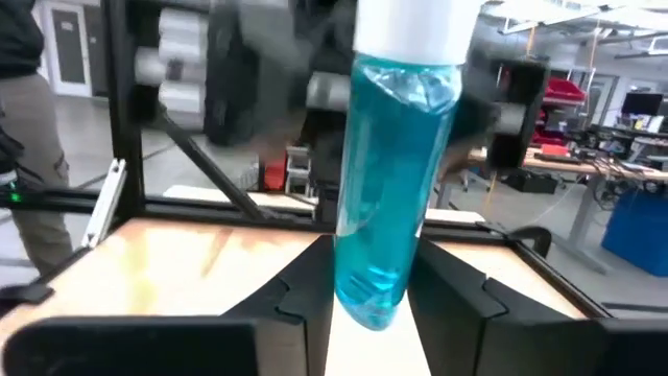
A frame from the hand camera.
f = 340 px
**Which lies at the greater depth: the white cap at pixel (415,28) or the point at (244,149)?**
the point at (244,149)

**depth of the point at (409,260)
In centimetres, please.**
8.6 centimetres

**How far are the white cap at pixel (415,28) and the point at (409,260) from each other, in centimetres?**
5.4 centimetres

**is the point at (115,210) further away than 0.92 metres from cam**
no

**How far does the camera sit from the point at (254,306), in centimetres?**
6.1 centimetres

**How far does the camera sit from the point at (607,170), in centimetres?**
228.0 centimetres

